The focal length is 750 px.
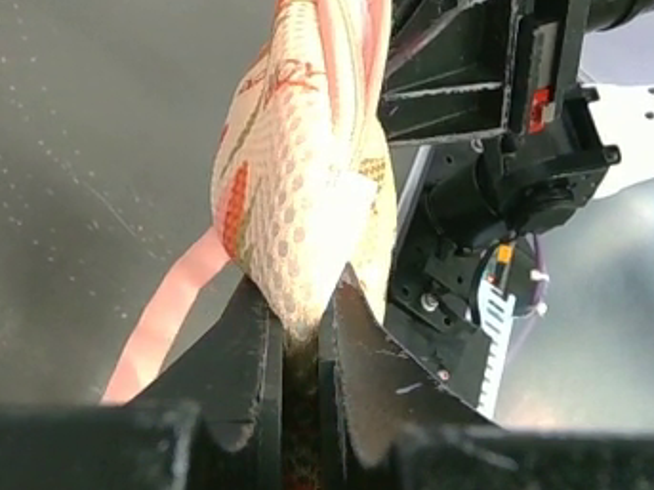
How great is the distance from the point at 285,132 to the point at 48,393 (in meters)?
0.331

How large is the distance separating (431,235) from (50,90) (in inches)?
11.63

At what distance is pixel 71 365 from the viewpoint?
0.400 metres

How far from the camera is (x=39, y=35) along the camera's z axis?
0.459m

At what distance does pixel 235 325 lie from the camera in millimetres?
107

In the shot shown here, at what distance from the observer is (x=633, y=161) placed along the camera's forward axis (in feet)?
1.587

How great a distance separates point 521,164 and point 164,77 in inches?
9.73

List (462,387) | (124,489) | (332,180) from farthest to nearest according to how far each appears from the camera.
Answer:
1. (462,387)
2. (332,180)
3. (124,489)

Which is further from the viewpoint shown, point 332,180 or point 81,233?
point 81,233

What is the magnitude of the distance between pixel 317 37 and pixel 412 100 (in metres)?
0.196

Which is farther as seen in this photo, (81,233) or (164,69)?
(164,69)

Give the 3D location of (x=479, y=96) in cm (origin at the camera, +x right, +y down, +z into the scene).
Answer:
(6.2, -6.1, 30.4)

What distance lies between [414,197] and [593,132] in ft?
0.510

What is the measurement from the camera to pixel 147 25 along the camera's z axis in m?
0.512

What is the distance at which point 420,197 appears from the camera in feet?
1.929

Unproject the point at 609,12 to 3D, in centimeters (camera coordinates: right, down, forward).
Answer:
(11.2, -9.3, 29.3)

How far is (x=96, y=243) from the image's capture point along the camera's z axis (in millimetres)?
433

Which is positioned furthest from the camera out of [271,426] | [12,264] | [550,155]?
[550,155]

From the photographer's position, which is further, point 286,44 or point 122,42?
point 122,42

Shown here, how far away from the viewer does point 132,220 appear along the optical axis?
1.482 ft

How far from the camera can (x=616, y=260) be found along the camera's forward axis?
72.7cm

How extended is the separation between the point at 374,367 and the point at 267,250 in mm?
24

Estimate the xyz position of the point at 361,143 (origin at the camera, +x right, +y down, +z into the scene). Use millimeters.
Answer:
(5, -15, 106)
